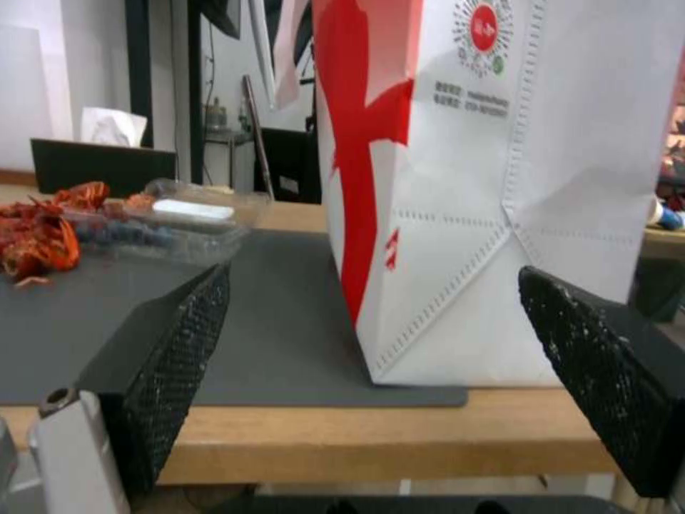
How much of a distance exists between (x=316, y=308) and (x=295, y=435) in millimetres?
156

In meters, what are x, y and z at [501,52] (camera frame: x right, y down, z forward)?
(0.102, -0.098, 0.217)

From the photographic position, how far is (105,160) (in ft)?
2.220

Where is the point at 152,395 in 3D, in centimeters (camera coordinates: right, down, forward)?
(-4.1, 2.3, 7.4)

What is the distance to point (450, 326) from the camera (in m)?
0.245

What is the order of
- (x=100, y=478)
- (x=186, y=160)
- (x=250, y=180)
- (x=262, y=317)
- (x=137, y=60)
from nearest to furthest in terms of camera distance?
(x=100, y=478)
(x=262, y=317)
(x=137, y=60)
(x=186, y=160)
(x=250, y=180)

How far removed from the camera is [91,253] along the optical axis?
41.7 centimetres

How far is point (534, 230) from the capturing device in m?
0.242

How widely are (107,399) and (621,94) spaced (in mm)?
298

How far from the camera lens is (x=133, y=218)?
0.452 metres

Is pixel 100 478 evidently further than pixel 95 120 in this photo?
No

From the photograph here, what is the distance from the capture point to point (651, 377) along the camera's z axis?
7.0cm

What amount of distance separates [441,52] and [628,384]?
0.177 meters

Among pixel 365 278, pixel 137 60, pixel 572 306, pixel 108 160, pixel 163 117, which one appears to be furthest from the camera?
pixel 163 117

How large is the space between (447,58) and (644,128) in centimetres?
14.4

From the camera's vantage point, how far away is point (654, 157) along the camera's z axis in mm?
233

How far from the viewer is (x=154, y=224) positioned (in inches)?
18.61

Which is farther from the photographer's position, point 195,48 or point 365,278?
point 195,48

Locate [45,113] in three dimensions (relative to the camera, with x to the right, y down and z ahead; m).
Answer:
(-0.609, -0.221, 0.703)

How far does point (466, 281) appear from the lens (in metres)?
0.241

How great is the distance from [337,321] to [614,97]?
25.1cm

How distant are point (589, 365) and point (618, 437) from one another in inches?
0.53

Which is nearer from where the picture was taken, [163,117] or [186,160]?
[163,117]
